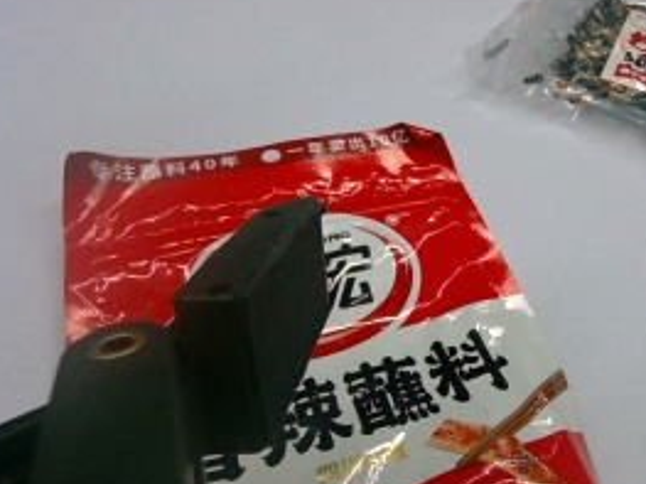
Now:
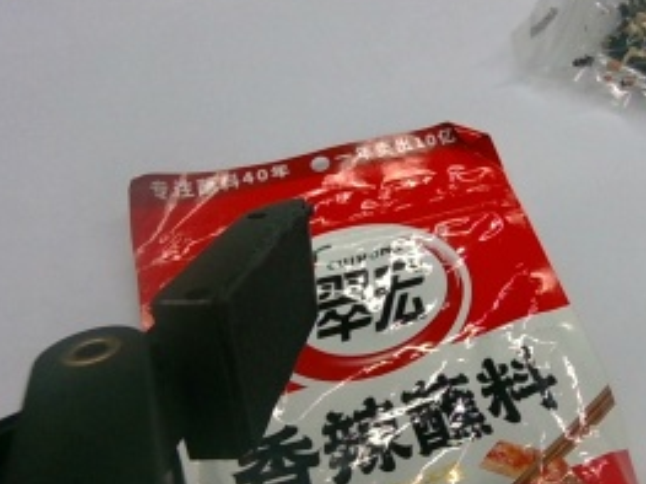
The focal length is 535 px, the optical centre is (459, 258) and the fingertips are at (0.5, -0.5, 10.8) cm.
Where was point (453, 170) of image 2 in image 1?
[405, 167]
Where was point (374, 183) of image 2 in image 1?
[325, 175]
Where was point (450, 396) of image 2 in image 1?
[396, 377]
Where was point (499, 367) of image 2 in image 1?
[449, 349]
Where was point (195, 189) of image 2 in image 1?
[138, 173]
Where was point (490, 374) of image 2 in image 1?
[438, 356]
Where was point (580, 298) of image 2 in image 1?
[531, 288]
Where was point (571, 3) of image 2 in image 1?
[522, 34]
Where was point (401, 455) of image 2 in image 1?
[340, 434]
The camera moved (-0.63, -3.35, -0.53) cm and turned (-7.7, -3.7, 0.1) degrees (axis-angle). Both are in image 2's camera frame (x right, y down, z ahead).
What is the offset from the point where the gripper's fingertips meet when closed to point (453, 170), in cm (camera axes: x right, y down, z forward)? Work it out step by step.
In image 1: (405, 167)
Lens distortion: small
Without the rotation = (405, 167) rotated by (7.7, 3.7, -0.1) degrees = (438, 91)
Shift in y = 91 - 170 = -79 px
Pixels from centre = 91 - 258 = -167 px
Depth = (focal length * move down - pixels from centre * move ahead) / shift = (535 * (-3.35) - (-167) * (-0.53)) / (-79) = (-1792.25 - 88.51) / (-79) = -1880.76 / (-79) = 23.8 cm
Right of the camera = (x - centre x) * depth / focal length = (453 - 459) * 23.8 / 535 = -0.3 cm
Down from the camera = (y - centre y) * depth / focal length = (170 - 258) * 23.8 / 535 = -3.9 cm
From the fingertips = (right, down, depth) - fingertips = (-0.3, -3.9, 23.8) - (0.5, -0.5, 10.8) = (-0.8, -3.4, 13.0) cm
Is that point where the fingertips would close? no
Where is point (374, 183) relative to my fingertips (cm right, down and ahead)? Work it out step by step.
In image 1: (325, 175)
Lens distortion: small
Without the rotation = (325, 175) rotated by (7.7, 3.7, -0.1) degrees = (358, 101)
Shift in y = 101 - 183 = -82 px
Pixels from centre = 101 - 258 = -157 px
Depth = (focal length * move down - pixels from centre * move ahead) / shift = (535 * (-3.35) - (-157) * (-0.53)) / (-82) = (-1792.25 - 83.21) / (-82) = -1875.46 / (-82) = 22.9 cm
Right of the camera = (x - centre x) * depth / focal length = (374 - 459) * 22.9 / 535 = -3.6 cm
Down from the camera = (y - centre y) * depth / focal length = (183 - 258) * 22.9 / 535 = -3.2 cm
From the fingertips = (right, down, depth) - fingertips = (-3.6, -3.2, 22.9) - (0.5, -0.5, 10.8) = (-4.1, -2.7, 12.1) cm
Is that point where the fingertips would close? no
